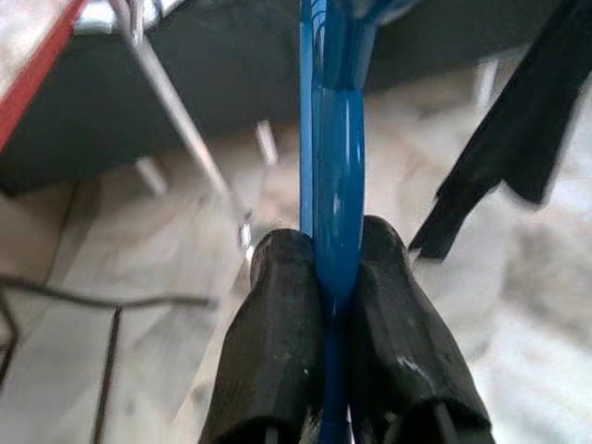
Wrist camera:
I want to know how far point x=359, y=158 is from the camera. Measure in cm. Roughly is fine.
7 centimeters
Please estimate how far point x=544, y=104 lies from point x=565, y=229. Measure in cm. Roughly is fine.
63 centimeters
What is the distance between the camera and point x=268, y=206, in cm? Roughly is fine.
115 centimeters
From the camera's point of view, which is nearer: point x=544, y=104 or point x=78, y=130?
point x=544, y=104
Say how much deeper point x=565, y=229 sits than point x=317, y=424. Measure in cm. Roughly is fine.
85 centimeters
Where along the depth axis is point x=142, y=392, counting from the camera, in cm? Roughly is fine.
85 centimeters
